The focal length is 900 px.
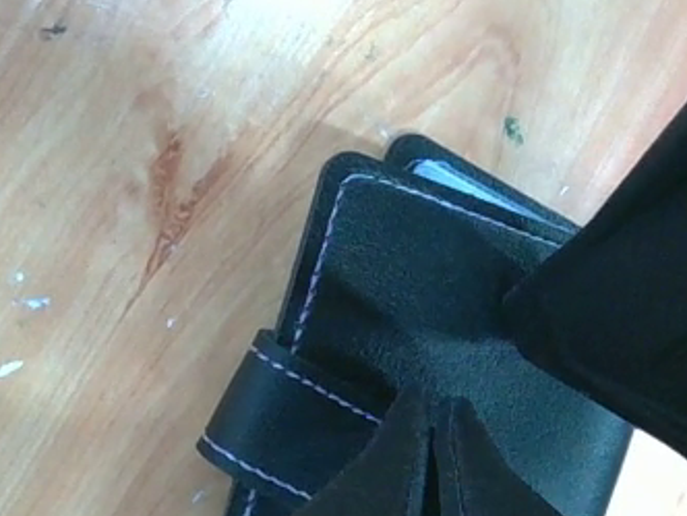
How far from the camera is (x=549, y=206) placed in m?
0.18

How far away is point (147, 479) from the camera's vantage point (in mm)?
153

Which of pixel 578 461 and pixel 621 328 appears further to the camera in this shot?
pixel 578 461

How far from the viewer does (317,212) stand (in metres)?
0.15

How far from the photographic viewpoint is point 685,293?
0.12 m

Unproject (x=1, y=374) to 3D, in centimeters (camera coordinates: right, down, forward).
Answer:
(-5.2, 1.8, 14.2)

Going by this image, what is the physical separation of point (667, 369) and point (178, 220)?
81 millimetres

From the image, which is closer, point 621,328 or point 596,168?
point 621,328

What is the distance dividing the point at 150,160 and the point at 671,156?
3.19 inches

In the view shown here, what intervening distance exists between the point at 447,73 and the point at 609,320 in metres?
0.06

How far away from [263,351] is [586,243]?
0.05 metres

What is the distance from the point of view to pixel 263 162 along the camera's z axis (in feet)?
0.51

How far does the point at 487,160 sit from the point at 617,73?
3.6cm

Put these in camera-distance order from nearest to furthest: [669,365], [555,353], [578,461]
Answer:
[669,365] → [555,353] → [578,461]

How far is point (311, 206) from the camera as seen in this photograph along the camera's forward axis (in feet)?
0.52

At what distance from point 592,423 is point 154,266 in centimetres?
8.6

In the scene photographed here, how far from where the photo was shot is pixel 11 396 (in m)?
0.14

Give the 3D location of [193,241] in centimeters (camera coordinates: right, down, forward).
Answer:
(-2.4, -0.3, 15.2)

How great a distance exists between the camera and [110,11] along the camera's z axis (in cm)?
14.3

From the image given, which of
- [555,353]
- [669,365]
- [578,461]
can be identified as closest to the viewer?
[669,365]

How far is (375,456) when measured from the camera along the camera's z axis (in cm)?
10.9

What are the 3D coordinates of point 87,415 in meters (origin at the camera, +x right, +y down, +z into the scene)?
(-0.041, 0.025, 0.148)

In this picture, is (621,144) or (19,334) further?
(621,144)
